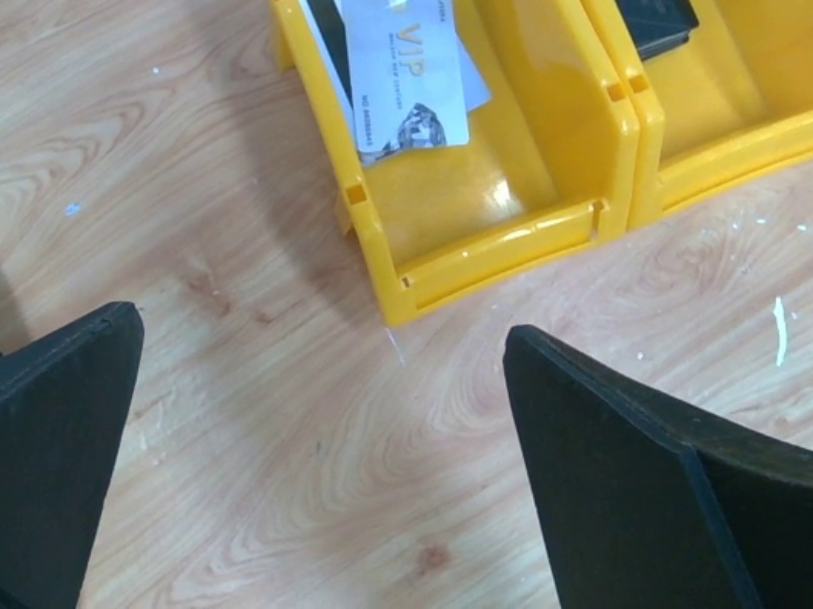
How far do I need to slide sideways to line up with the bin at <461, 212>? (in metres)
I'd say 0.072 metres right.

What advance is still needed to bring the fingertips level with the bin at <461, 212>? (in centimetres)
14.6 centimetres forward.

